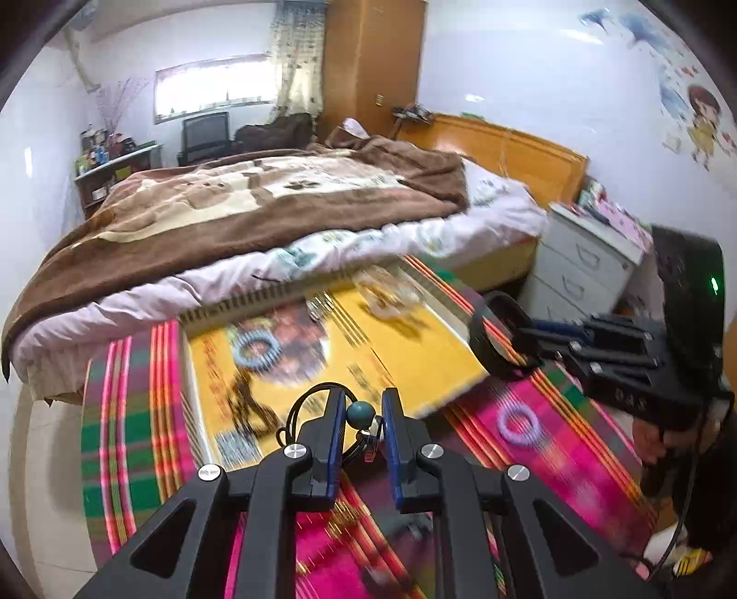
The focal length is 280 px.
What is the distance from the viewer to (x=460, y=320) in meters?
0.346

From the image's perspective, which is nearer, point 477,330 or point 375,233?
point 477,330

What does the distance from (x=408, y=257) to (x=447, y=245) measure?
0.999ft

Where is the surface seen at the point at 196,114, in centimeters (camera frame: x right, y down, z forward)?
(-148.2, -183.6, 164.8)

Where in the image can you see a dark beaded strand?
(249, 406)

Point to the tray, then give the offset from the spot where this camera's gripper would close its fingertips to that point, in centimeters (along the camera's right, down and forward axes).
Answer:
[442,369], offset (8.8, 1.8, 17.8)

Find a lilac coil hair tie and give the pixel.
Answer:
[518,424]

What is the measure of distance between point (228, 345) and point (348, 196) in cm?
75.1

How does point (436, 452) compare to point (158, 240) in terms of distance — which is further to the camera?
point (158, 240)

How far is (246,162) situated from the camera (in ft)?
4.379

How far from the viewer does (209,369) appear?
276 mm

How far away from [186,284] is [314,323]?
1.071 ft

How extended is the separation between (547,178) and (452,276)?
1.152 m

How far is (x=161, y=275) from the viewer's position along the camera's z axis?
1.549ft

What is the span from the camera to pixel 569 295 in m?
0.872

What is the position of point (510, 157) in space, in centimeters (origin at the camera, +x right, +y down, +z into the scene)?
(79.0, -89.7, 120.4)

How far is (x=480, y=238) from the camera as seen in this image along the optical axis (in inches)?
31.87

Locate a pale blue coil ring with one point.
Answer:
[257, 348]

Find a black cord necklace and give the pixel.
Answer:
[304, 406]

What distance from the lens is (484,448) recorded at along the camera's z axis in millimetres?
239

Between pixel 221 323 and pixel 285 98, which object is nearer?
pixel 221 323

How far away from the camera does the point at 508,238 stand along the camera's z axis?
0.883 m
